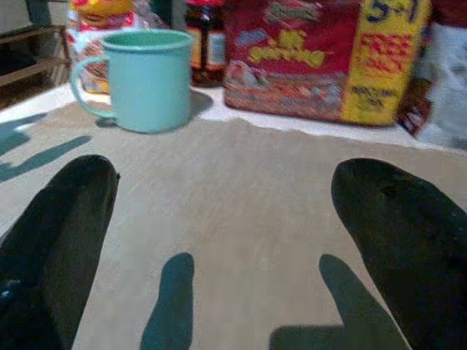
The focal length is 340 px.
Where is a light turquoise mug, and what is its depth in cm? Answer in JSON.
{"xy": [149, 71], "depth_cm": 28.3}
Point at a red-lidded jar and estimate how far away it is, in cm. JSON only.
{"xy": [203, 17], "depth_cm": 39.1}
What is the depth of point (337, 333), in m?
0.140
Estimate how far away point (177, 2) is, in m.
0.437
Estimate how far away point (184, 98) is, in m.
0.314
